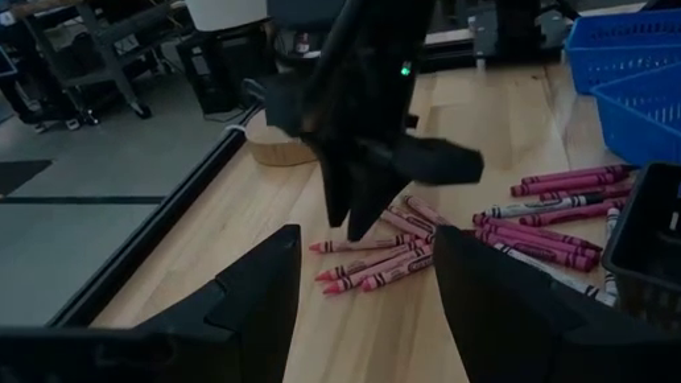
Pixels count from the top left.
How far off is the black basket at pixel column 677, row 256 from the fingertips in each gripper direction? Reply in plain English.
21.6 centimetres right, 9.1 centimetres down and 14.6 centimetres forward to reach the black basket.

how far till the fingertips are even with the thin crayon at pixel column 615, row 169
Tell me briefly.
Approximately 23.5 centimetres.

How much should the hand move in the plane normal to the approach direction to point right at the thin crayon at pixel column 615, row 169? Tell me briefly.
Move the gripper 22.4 centimetres right and 6.2 centimetres down.

